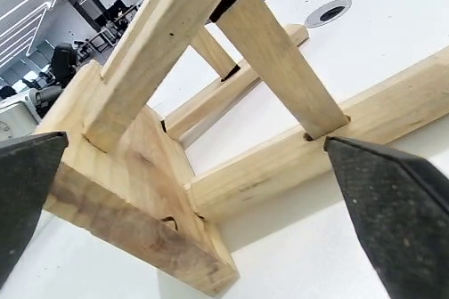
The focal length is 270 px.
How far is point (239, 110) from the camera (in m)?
0.298
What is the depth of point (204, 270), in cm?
15.2
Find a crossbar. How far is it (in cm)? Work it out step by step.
Position in the image: (281, 63)
Endpoints: (258, 74), (297, 46)
Span in the image = √((297 − 258)² + (74 − 46)²) = 48 px
Actual span ≈ 2.5 cm
Distance from the camera = focal length × actual span / span in the image = 270 × 2.5 / 48 = 14.1 cm
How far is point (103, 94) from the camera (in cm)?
14.6
